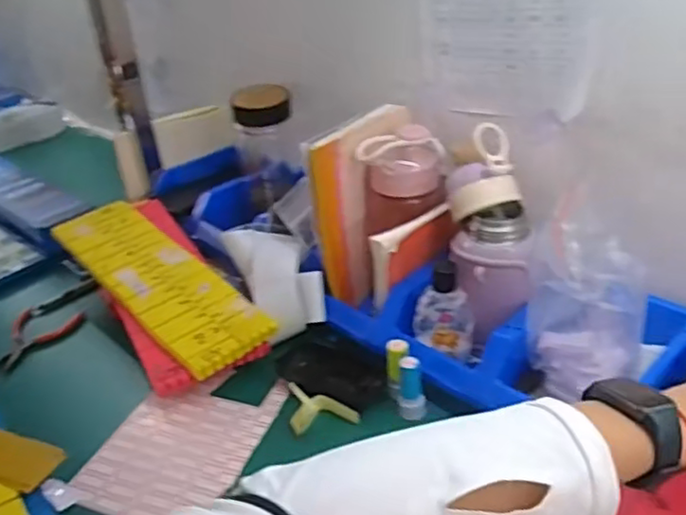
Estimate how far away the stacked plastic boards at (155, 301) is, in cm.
75.6
